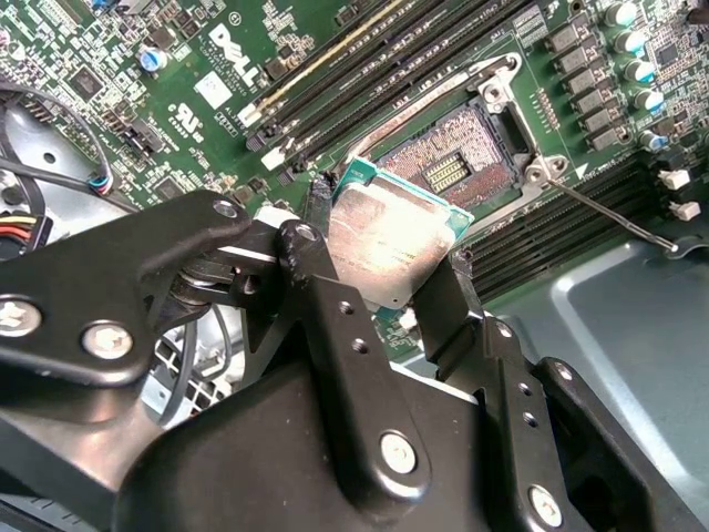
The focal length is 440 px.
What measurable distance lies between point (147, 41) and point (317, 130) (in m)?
0.081

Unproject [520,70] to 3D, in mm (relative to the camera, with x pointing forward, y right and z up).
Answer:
(193, 74, 86)

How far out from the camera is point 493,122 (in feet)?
0.664

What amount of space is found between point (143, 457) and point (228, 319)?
233mm

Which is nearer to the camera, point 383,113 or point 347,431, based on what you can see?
point 347,431

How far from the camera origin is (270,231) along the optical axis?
121 millimetres

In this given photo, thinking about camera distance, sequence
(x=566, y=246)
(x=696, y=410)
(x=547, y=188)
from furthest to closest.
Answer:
(x=566, y=246), (x=547, y=188), (x=696, y=410)

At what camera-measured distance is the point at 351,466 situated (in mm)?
62

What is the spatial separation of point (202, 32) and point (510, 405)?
0.187m

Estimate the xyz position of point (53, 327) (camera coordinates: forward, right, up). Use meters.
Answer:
(0.060, -0.042, -0.009)

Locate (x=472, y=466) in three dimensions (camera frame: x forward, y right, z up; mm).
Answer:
(76, 21, -35)

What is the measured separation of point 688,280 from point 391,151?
15.4 centimetres

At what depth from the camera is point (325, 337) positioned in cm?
8.0

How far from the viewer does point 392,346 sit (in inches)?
10.93

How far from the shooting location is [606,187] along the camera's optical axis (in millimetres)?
219

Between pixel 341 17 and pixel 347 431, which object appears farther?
pixel 341 17

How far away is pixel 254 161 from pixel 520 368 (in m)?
0.160

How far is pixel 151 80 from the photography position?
7.69 inches

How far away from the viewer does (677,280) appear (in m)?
0.210

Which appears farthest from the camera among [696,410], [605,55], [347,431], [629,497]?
[605,55]

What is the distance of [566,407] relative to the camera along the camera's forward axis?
10.5 centimetres

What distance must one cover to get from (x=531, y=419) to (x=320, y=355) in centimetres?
4.5
